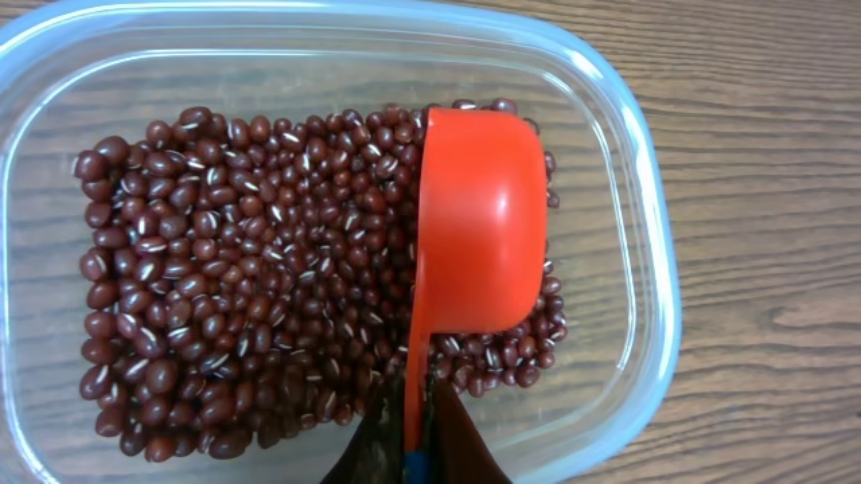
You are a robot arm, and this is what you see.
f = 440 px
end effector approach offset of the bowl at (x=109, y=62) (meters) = 0.09
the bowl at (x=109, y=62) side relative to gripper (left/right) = left
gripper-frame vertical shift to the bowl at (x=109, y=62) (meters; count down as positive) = -0.06
